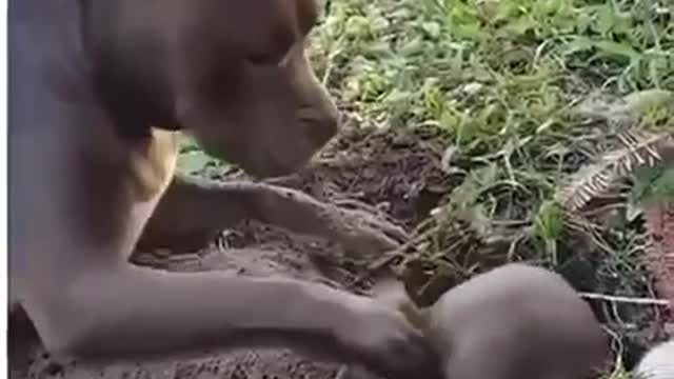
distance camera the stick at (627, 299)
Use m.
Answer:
~2.07 m.
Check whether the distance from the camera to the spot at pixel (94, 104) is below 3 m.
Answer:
Yes.
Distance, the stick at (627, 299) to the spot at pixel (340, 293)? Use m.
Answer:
~0.27 m.
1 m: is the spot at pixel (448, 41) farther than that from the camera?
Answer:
Yes.
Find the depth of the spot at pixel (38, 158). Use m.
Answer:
~2.07 m.
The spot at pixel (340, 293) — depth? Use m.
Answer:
~2.07 m.
